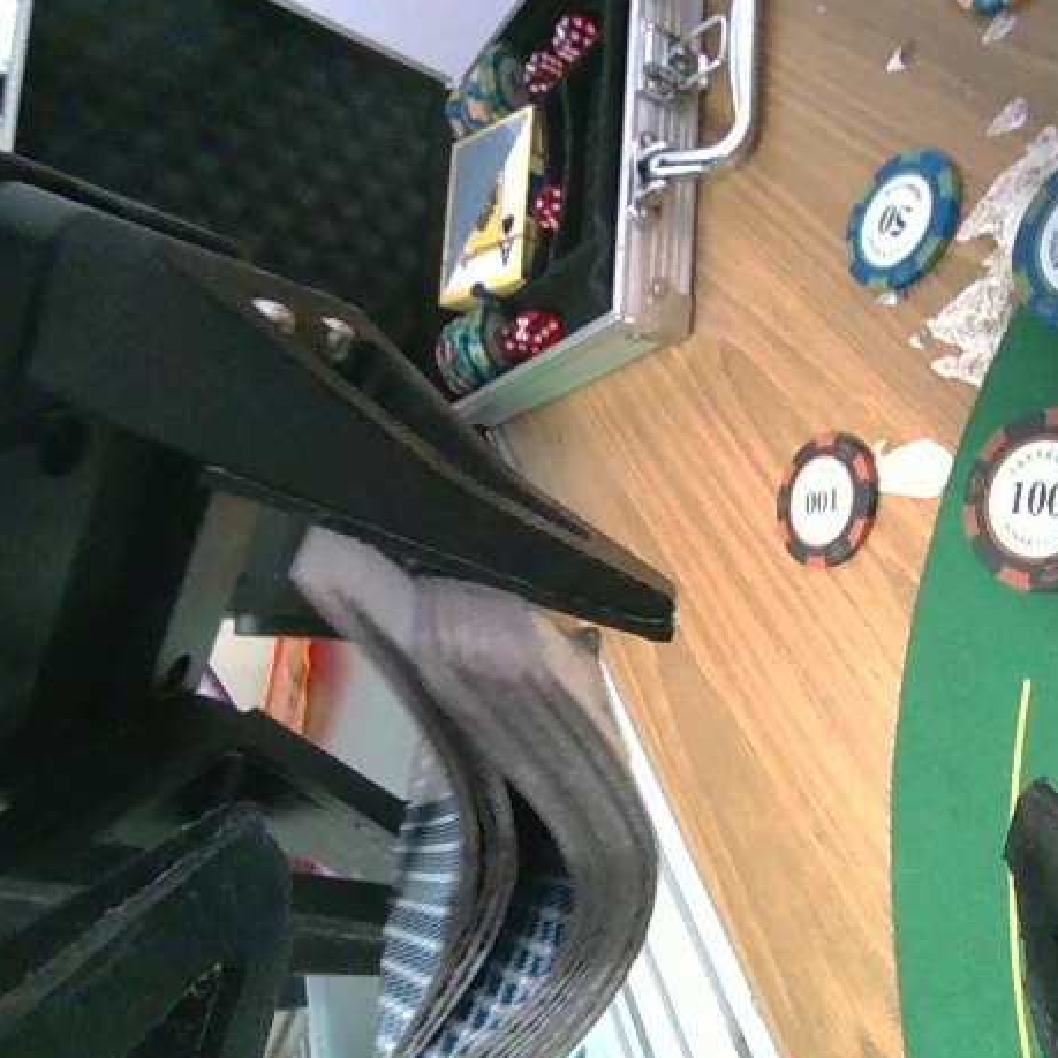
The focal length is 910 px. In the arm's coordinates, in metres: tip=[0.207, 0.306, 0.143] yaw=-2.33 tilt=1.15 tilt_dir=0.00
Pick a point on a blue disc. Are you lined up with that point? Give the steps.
Blue disc: at (902, 224)
Spot straight below the gripper: (651, 848)
Offset right in the image ≈ -0.061 m (measured in the arm's xy plane; from this camera angle, the point appears right of the landing spot)
Offset up in the image ≈ 0.157 m
Image right, in the arm's axes = (cos(yaw), sin(yaw)) = (cos(-2.33), sin(-2.33)) = (-0.688, -0.725)
Image up, in the arm's axes = (-sin(yaw), cos(yaw)) = (0.725, -0.688)
Move = offset right · image right + offset up · image up = -0.061 · (-0.688, -0.725) + 0.157 · (0.725, -0.688) = (0.156, -0.064) m
Goal = tip + move = (0.207, 0.306) + (0.156, -0.064) = (0.363, 0.242) m
Distance to move = √(0.156² + (-0.064)²) = 0.169 m
Lined up (within 0.02 m)? 0.169 ≥ 0.02, so no
